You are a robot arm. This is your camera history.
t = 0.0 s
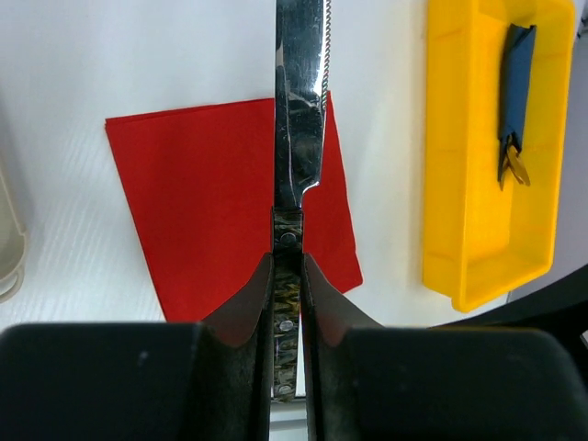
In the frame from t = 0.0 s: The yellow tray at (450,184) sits 39.9 cm from the camera.
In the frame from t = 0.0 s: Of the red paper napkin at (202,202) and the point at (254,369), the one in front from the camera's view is the point at (254,369).
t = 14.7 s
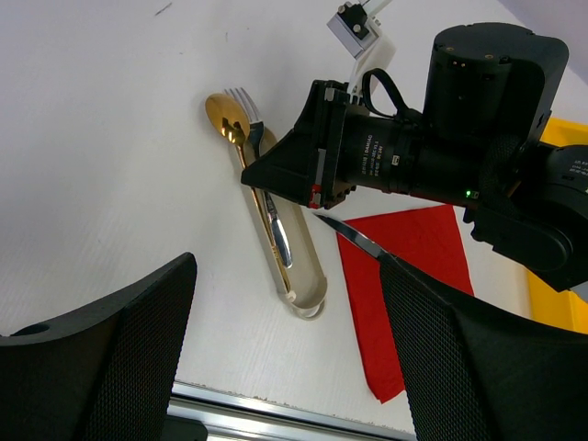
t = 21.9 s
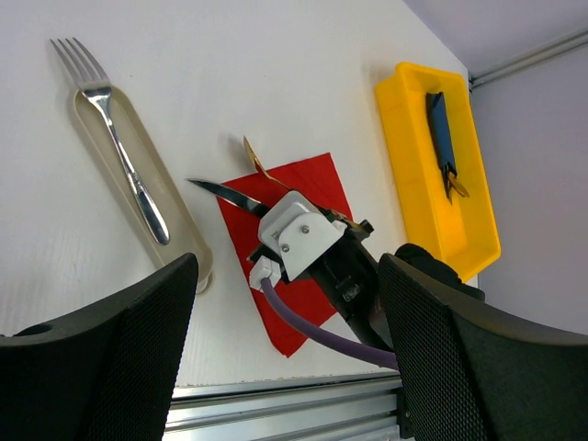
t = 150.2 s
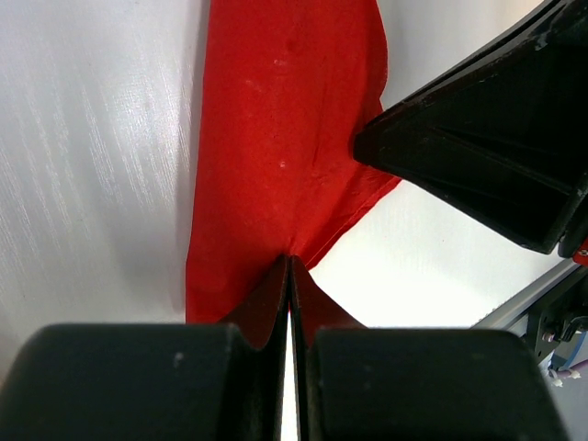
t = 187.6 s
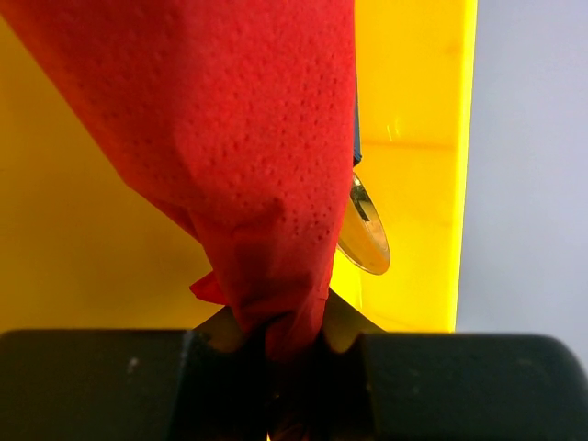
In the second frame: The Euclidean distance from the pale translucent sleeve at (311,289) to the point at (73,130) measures 26.6 cm.
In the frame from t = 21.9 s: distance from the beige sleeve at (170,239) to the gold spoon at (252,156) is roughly 13.3 cm
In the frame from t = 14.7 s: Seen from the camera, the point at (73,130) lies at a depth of 30.4 cm.
